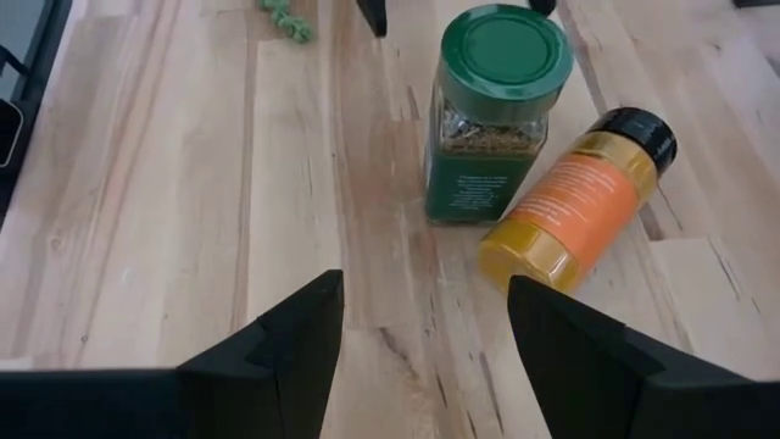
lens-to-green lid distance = 0.132 m
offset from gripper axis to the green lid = right by 0.028 m; up by 0.060 m
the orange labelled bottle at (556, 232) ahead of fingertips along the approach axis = 0.064 m
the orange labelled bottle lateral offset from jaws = right by 0.061 m
